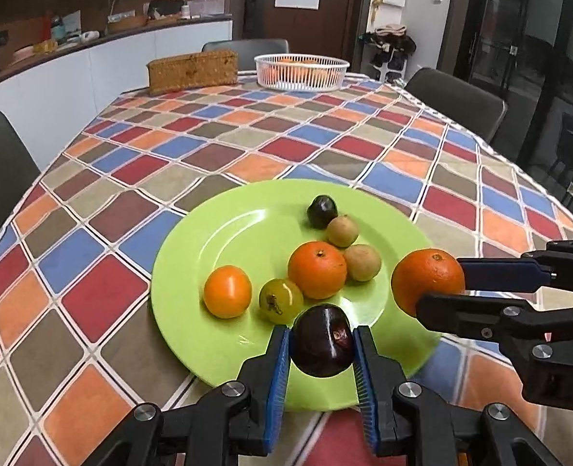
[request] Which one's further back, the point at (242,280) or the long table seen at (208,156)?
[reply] the long table seen at (208,156)
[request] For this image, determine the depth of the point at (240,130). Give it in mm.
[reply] approx. 463 mm
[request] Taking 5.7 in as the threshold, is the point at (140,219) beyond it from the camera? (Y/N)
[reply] Y
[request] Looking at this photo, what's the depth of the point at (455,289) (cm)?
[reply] approx. 12.7 cm
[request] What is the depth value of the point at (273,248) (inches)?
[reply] approx. 9.5 in
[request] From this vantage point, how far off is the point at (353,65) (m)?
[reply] approx. 1.989 m
